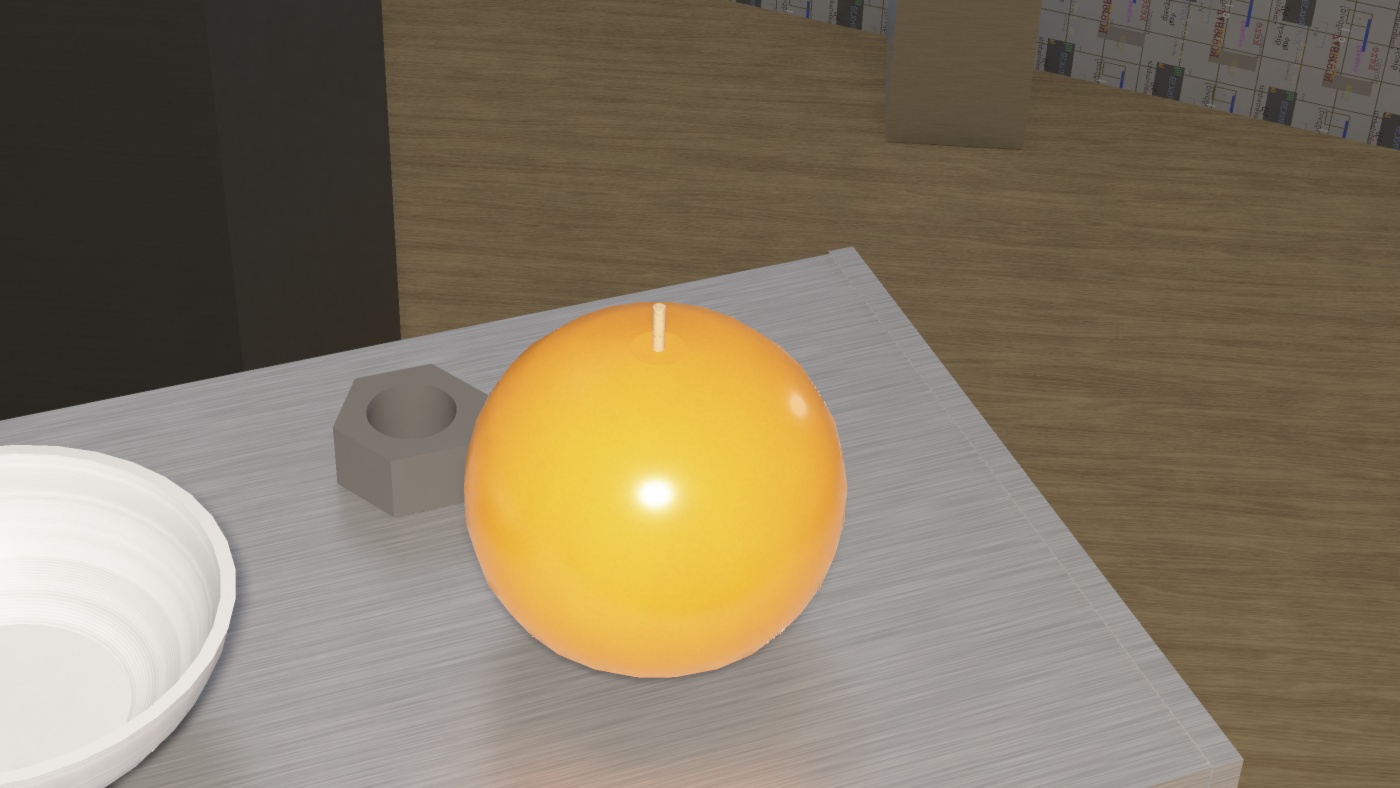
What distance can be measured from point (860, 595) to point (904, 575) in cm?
1.2

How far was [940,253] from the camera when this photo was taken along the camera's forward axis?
3.098 meters

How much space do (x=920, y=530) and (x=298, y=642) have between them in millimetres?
143

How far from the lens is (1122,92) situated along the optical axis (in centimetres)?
342.6

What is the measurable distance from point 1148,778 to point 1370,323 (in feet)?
8.578

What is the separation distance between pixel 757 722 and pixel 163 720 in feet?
0.404

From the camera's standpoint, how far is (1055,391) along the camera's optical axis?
2878mm

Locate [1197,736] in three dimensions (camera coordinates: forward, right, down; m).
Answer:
(0.509, 0.104, 0.071)

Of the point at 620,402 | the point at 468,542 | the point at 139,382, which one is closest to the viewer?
the point at 620,402

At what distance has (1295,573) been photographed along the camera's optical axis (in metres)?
2.635

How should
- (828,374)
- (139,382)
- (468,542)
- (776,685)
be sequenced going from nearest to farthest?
(776,685)
(468,542)
(828,374)
(139,382)

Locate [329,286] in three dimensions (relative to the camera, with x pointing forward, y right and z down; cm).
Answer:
(195.6, -29.7, -8.6)

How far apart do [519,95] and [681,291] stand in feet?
9.124

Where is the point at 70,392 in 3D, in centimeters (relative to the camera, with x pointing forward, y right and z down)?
(168.3, -43.4, -0.1)

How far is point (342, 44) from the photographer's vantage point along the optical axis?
194.8 centimetres

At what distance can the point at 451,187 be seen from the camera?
318.6 centimetres

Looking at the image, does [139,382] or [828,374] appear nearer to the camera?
[828,374]

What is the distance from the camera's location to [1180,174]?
3.261 m

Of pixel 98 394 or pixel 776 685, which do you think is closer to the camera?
pixel 776 685

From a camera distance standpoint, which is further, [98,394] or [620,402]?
[98,394]

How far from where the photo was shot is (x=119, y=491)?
518mm

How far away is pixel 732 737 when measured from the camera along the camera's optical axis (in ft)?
1.659

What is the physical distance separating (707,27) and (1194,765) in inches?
121.94
